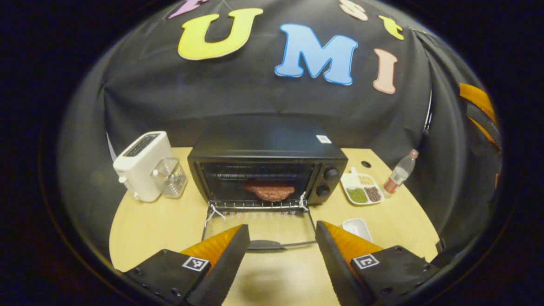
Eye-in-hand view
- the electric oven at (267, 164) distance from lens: 12 inches
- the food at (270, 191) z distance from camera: 13 inches
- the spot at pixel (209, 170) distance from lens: 13 inches
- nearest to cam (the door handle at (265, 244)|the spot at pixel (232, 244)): The spot at pixel (232, 244)
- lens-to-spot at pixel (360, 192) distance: 16 inches
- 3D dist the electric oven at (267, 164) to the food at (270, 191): 3 inches
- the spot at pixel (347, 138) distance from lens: 27 inches
